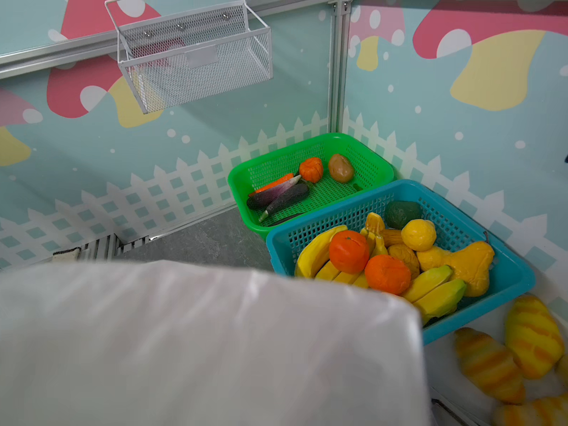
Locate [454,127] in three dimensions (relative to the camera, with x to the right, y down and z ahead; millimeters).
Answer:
(313, -149, 457)

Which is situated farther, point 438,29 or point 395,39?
point 395,39

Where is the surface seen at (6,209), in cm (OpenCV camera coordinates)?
(-64.4, -0.6, 50.9)

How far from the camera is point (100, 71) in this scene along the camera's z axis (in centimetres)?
44.5

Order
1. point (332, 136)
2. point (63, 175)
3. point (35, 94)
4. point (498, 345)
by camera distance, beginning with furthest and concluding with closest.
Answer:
point (332, 136) → point (63, 175) → point (35, 94) → point (498, 345)

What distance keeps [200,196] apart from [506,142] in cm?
68.7

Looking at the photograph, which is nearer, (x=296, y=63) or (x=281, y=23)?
(x=281, y=23)

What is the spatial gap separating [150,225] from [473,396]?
0.777 m

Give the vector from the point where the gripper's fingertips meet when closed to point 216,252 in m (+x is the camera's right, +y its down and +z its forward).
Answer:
(-0.163, 0.044, 0.489)

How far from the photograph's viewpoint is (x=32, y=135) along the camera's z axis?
0.454m

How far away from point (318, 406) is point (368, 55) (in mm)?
654

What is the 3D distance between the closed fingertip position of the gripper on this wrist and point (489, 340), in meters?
0.438

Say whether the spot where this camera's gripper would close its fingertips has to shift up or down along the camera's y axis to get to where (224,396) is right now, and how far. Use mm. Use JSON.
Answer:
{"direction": "down", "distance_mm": 42}

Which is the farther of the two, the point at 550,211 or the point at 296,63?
the point at 296,63

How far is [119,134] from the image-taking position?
1.716 ft

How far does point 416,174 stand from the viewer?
0.572 meters

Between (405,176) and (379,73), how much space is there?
0.236m

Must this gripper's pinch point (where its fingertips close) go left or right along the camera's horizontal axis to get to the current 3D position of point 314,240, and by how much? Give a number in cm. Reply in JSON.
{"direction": "right", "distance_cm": 6.8}

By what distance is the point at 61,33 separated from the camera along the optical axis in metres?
0.391

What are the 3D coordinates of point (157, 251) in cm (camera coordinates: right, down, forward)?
(-33.3, 9.3, 60.4)

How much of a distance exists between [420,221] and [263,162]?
408 millimetres

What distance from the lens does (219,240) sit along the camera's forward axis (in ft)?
2.004

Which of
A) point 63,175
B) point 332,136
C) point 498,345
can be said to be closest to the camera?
point 498,345

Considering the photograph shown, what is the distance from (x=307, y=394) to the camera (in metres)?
0.132

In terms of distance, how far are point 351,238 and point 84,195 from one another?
641mm

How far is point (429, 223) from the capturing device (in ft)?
1.513

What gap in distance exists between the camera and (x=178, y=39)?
44.9 cm
